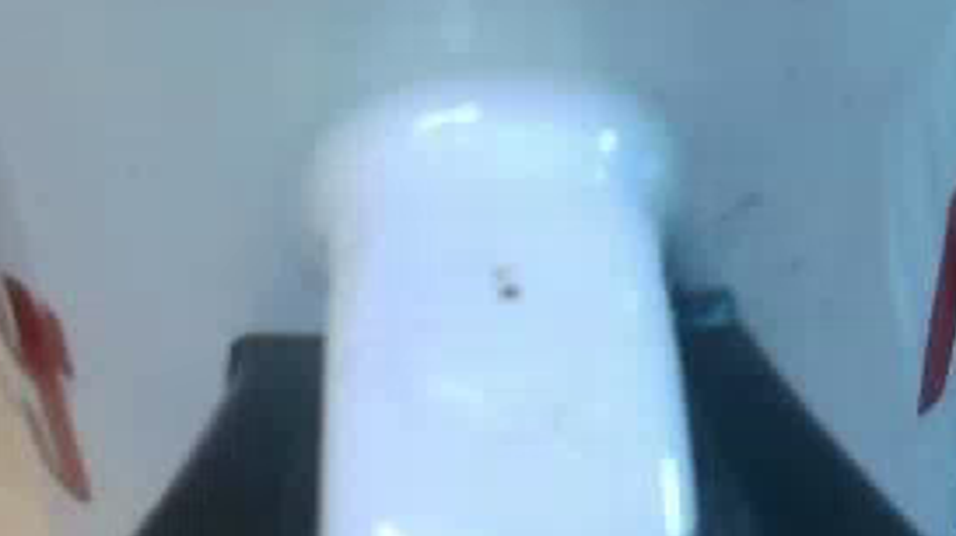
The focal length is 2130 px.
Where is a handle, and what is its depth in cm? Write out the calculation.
Location: (506, 506)
Edges: (324, 443), (685, 433)
Size in the image = sqrt((685 - 324)^2 + (443 - 433)^2) = 361 px
Physical size ≈ 1.6 cm
Distance = focal length * physical size / size in the image = 2130 * 1.6 / 361 = 9.4 cm
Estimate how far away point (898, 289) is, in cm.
14.5
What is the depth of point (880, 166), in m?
0.134
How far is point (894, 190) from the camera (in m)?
0.137
